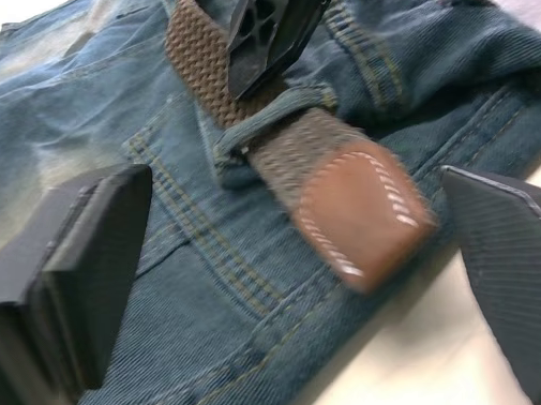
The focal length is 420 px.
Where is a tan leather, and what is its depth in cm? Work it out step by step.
Location: (363, 214)
Opposite edges: (318, 251), (406, 173)
Size in pixels = √((406 - 318)² + (251 - 173)²) = 118 px
Real size ≈ 3.4 cm
Distance = focal length · real size / size in pixels = 420 · 3.4 / 118 = 12.1 cm
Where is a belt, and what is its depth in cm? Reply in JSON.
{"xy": [348, 195], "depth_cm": 12.3}
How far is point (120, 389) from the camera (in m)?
0.14
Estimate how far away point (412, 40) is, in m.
0.16
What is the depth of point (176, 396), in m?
0.13
